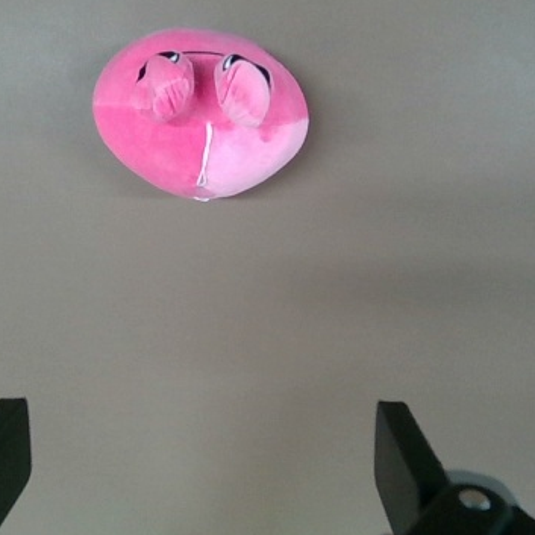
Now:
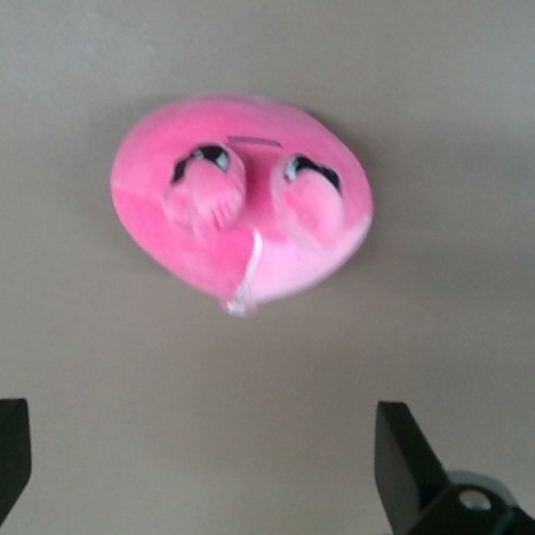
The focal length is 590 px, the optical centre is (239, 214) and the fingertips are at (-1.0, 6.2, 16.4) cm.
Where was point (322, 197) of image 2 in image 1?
[250, 77]
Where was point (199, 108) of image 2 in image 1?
[160, 34]
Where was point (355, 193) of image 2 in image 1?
[288, 96]
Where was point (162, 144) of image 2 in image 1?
[131, 63]
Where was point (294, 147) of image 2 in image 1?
[233, 52]
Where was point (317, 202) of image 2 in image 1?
[246, 79]
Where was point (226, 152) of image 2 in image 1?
[178, 54]
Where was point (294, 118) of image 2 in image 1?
[237, 40]
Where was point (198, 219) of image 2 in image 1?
[156, 99]
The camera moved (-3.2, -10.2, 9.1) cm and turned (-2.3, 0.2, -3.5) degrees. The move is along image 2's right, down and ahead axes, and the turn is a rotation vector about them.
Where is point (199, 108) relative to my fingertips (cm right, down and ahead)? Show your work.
Match in image 1: (160, 34)
Lens distortion: small
Without the rotation = (160, 34) rotated by (2.3, -0.2, 3.5) degrees = (169, 3)
Shift in y = 3 - 108 = -105 px
Pixels from centre = 3 - 214 = -211 px
Depth = (focal length × move down - pixels from centre × move ahead) / shift = (590 × (-10.2) - (-211) × 9.1) / (-105) = (-6018 - (-1920.1)) / (-105) = -4097.9 / (-105) = 39.0 cm
Right of the camera = (x - centre x) × depth / focal length = (199 - 239) × 39.0 / 590 = -2.6 cm
Down from the camera = (y - centre y) × depth / focal length = (108 - 214) × 39.0 / 590 = -7.0 cm
From the fingertips = (right, down, depth) - fingertips = (-2.6, -7.0, 39.0) - (-1.0, 6.2, 16.4) = (-1.6, -13.2, 22.6) cm
Would the fingertips close on that exact spot? no
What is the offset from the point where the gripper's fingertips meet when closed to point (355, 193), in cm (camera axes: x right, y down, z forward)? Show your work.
Match in image 1: (288, 96)
Lens distortion: small
Without the rotation = (288, 96) rotated by (2.3, -0.2, 3.5) degrees = (294, 74)
Shift in y = 74 - 193 = -119 px
Pixels from centre = 74 - 214 = -140 px
Depth = (focal length × move down - pixels from centre × move ahead) / shift = (590 × (-10.2) - (-140) × 9.1) / (-119) = (-6018 - (-1274)) / (-119) = -4744 / (-119) = 39.9 cm
Right of the camera = (x - centre x) × depth / focal length = (355 - 239) × 39.9 / 590 = 7.8 cm
Down from the camera = (y - centre y) × depth / focal length = (193 - 214) × 39.9 / 590 = -1.4 cm
From the fingertips = (right, down, depth) - fingertips = (7.8, -1.4, 39.9) - (-1.0, 6.2, 16.4) = (8.8, -7.6, 23.5) cm
Would the fingertips close on that exact spot? no
